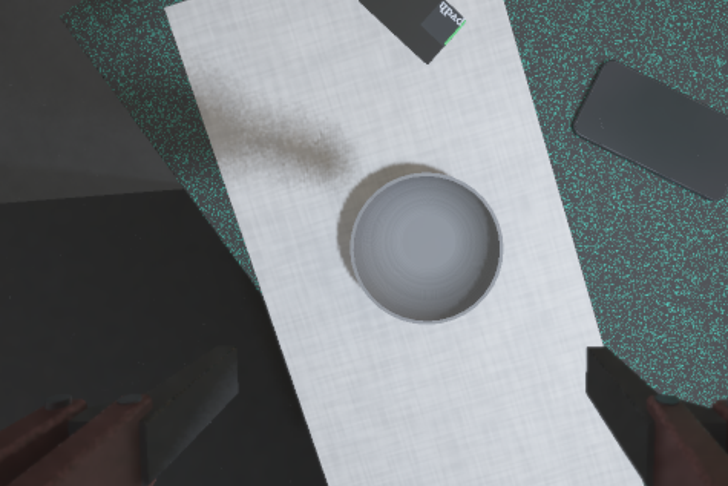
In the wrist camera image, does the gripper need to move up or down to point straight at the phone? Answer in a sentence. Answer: It's up.
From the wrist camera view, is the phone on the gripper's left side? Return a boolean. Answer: false
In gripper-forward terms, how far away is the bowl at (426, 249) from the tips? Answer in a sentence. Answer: I'd say 335 mm.
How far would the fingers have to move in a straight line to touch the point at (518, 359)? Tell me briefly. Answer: My estimate: 369 mm.
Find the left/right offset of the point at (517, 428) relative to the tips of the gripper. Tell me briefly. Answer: Around 80 mm to the right.
